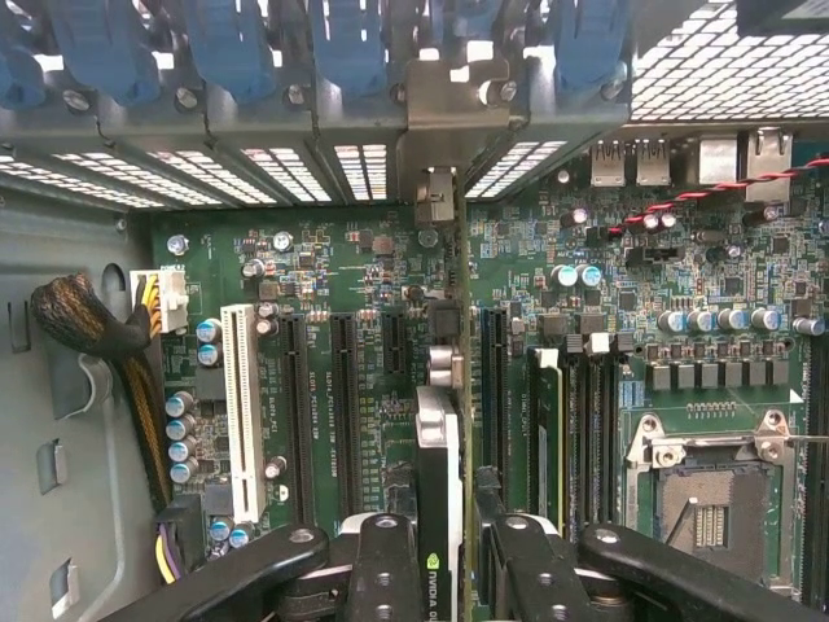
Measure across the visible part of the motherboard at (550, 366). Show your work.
Actual span ≈ 27.7 cm
Edge pixels: (162, 338), (812, 386)
Apparent span = √((812 - 162)² + (386 - 338)²) = 652 px
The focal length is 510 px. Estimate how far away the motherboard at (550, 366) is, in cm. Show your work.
Depth = focal length × actual span / apparent span = 510 × 27.7 / 652 = 21.7 cm
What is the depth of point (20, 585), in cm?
13.7
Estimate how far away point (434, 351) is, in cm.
15.2
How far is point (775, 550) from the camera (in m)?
0.225
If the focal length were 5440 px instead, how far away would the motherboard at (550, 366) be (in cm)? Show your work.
Depth = focal length × actual span / apparent span = 5440 × 27.7 / 652 = 231.1 cm
